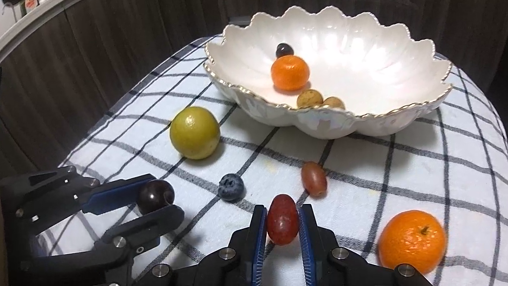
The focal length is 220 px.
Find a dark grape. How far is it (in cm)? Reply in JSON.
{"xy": [284, 49], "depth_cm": 29.2}
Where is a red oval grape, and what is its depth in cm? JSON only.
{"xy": [283, 224], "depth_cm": 10.9}
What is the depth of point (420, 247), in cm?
10.0
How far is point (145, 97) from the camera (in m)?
0.287
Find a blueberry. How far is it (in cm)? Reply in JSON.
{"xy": [231, 187], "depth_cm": 16.5}
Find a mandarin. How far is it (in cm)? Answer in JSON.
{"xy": [411, 241], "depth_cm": 10.4}
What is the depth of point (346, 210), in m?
0.158
